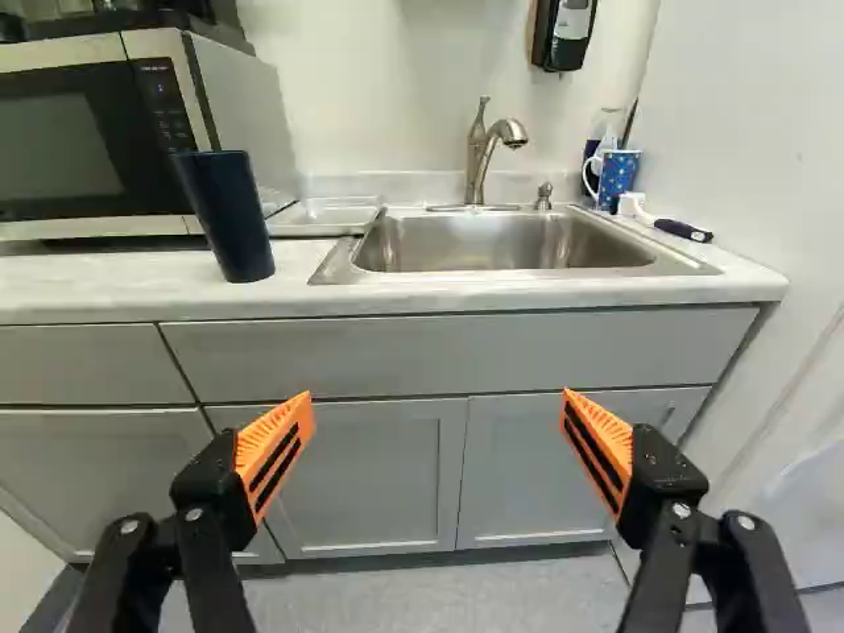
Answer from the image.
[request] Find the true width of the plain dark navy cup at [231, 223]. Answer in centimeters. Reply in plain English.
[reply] The estimated width of the plain dark navy cup at [231, 223] is 8.1 cm.
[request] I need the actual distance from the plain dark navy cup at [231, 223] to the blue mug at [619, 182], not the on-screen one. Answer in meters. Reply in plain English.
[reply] The straight-line distance between the plain dark navy cup at [231, 223] and the blue mug at [619, 182] is 0.865 m.
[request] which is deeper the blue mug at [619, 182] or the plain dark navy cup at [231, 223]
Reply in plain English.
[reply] Ranking the blue mug at [619, 182] and the plain dark navy cup at [231, 223] by depth, the farther comes out as the blue mug.
